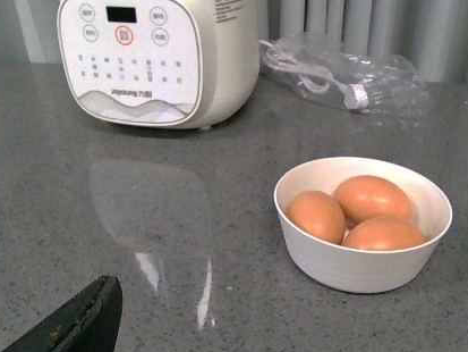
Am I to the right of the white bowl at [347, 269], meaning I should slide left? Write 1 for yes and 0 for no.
0
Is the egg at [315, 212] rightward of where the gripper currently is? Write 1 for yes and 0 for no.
1
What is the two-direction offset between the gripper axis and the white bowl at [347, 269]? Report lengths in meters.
It's 0.045 m to the right and 0.110 m down.
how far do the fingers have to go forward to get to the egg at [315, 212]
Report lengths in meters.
Looks like 0.174 m.
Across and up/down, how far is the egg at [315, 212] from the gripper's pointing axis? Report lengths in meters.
To line the gripper up with the egg at [315, 212] in its own frame, it should move 0.029 m to the right and 0.094 m down.
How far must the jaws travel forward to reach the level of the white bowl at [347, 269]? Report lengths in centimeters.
13.6 cm ahead.
